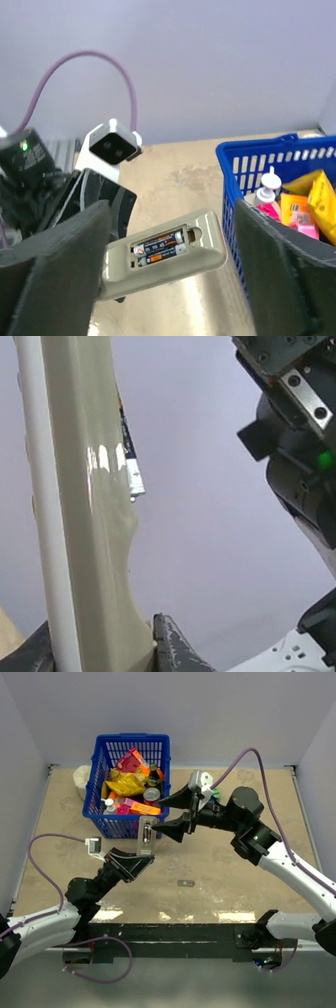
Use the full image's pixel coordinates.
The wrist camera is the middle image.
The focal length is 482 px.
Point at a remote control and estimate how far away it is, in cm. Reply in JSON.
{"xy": [78, 496], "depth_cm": 10.3}
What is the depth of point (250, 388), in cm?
76.6
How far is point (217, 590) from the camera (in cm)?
78.8
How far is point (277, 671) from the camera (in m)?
0.516
